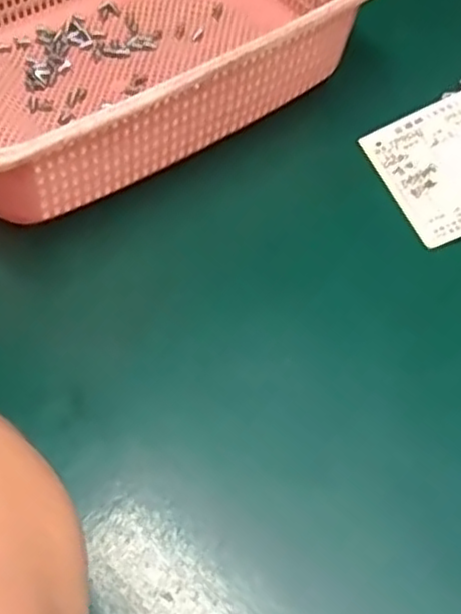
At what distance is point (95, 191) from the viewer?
36.0cm

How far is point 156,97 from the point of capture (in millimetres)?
321

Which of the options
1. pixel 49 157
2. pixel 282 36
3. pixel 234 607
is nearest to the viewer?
pixel 234 607

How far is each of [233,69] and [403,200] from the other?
0.117 m

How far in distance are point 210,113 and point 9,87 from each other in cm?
15.0

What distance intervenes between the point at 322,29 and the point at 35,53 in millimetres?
195

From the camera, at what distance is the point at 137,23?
476 millimetres

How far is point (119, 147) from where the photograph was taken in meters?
0.344

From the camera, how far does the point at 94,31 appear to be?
47.4 cm

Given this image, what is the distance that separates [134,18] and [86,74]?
0.210 ft

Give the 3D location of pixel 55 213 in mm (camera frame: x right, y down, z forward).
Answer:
(-94, -50, 354)

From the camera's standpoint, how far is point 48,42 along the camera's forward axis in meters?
0.460

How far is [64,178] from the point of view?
33.8 cm

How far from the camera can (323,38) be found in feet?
1.282

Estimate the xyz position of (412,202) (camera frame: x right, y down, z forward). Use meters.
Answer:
(0.098, -0.057, 0.383)

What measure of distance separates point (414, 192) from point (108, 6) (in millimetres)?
258

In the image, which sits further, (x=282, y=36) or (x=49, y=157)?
(x=282, y=36)

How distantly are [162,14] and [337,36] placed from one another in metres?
0.142

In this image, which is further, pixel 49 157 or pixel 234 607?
pixel 49 157

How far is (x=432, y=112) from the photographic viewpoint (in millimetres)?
411

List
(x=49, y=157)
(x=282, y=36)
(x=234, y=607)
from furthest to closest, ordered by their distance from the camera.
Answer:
(x=282, y=36) > (x=49, y=157) > (x=234, y=607)

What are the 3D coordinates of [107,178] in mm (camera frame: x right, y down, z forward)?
(-66, -68, 357)
